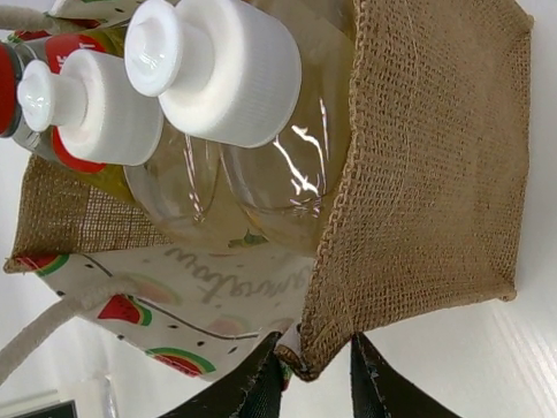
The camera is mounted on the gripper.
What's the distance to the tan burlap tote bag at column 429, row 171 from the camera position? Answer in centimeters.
14.4
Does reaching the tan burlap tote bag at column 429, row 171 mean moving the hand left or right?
right
